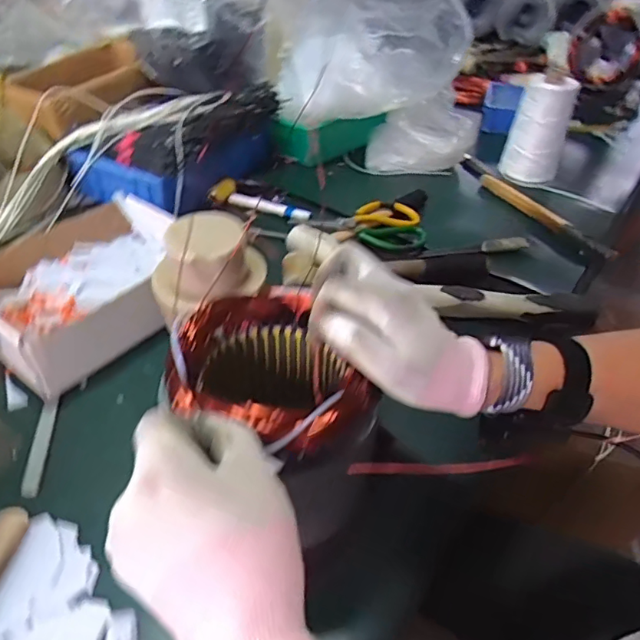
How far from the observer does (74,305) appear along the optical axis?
589mm

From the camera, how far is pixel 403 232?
30.16 inches

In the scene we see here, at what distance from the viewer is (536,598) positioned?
0.504 meters

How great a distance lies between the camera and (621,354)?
16.28 inches

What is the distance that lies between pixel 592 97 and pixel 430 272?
78.2 cm

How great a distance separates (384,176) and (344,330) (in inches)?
26.58

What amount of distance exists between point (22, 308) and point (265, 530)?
47.9 centimetres

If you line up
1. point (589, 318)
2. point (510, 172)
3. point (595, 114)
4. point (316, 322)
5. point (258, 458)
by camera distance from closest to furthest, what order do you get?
point (258, 458) → point (316, 322) → point (589, 318) → point (510, 172) → point (595, 114)

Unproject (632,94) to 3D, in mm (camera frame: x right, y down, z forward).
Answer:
(696, -503, 1182)

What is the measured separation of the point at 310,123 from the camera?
35.87 inches

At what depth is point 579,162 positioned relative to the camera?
1.149 metres

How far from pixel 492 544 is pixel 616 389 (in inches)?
8.46

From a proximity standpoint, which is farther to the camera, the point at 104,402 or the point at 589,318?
the point at 589,318

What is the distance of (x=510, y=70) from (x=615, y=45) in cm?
26.3

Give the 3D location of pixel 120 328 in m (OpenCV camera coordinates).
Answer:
(-0.214, 0.009, 0.568)

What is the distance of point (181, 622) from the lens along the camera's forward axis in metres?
0.246

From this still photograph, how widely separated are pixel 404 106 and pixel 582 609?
763 millimetres

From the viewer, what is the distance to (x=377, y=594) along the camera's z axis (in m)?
0.421

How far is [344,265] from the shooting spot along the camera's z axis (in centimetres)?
36.4

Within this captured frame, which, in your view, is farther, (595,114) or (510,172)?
(595,114)

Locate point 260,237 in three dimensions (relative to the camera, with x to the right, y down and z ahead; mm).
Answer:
(-86, -119, 765)

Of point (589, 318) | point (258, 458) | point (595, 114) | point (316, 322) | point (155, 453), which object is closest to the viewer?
point (155, 453)

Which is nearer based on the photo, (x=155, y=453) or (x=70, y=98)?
(x=155, y=453)
